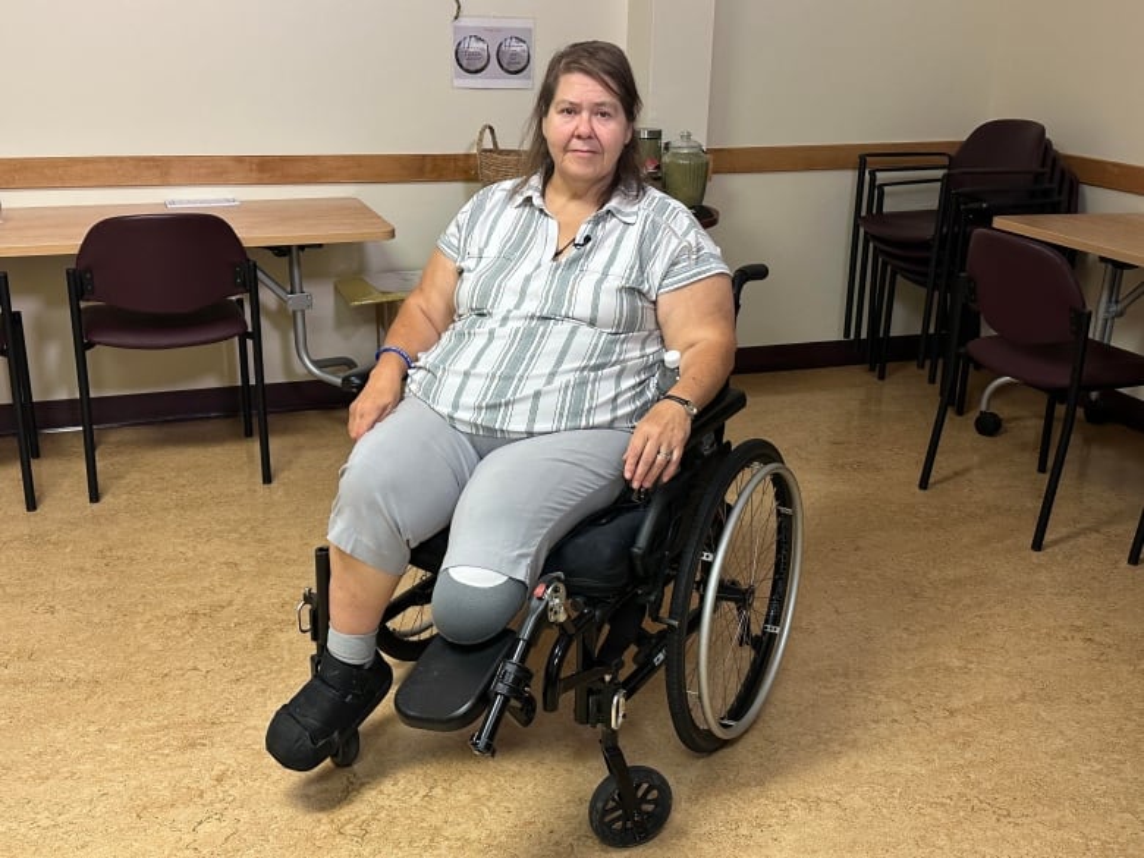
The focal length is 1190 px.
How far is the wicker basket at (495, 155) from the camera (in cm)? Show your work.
Opposite edges: (488, 123), (488, 185)
True size: about 18.8 cm
Apparent size = 185 - 123 = 62 px
Depth = focal length * true size / apparent size = 1190 * 18.8 / 62 = 360.8 cm
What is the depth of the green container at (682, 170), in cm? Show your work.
Opposite edges: (686, 131), (686, 207)
True size: about 23.2 cm
Apparent size = 207 - 131 = 76 px
Depth = focal length * true size / apparent size = 1190 * 23.2 / 76 = 363.3 cm
